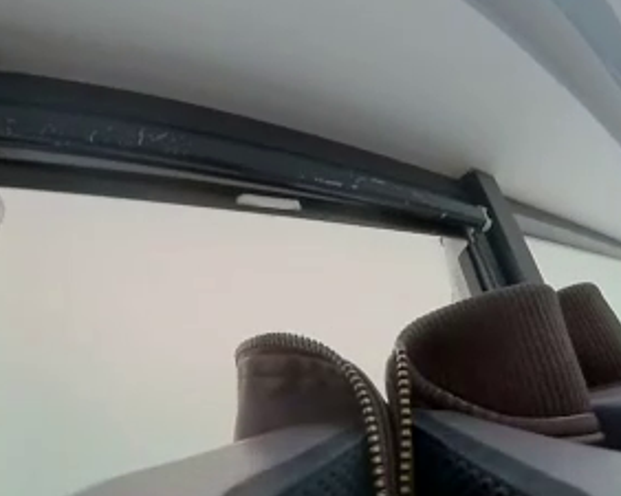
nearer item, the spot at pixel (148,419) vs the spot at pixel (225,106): spot at pixel (148,419)
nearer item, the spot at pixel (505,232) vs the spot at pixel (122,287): spot at pixel (122,287)
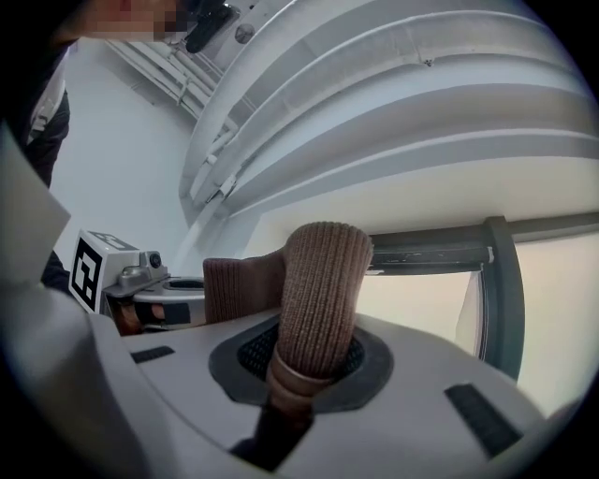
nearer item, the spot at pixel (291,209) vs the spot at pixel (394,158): spot at pixel (394,158)
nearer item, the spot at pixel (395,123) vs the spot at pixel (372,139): spot at pixel (395,123)
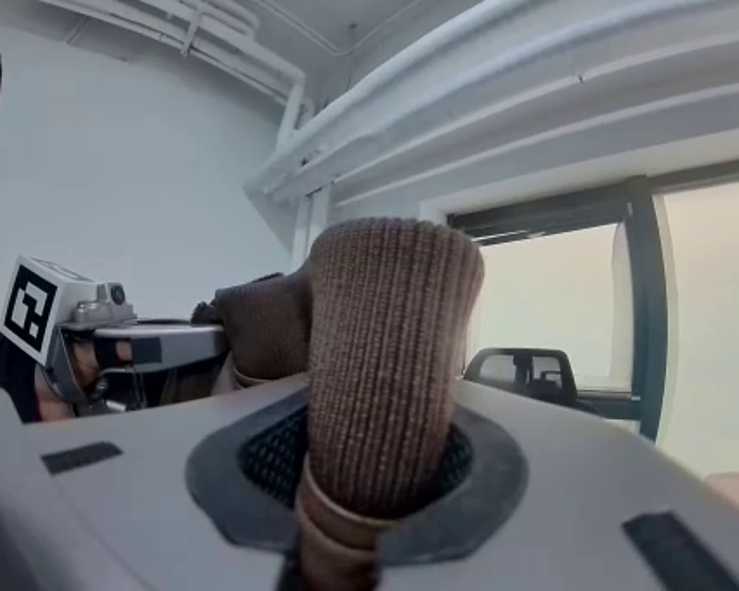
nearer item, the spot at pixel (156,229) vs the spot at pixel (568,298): spot at pixel (568,298)
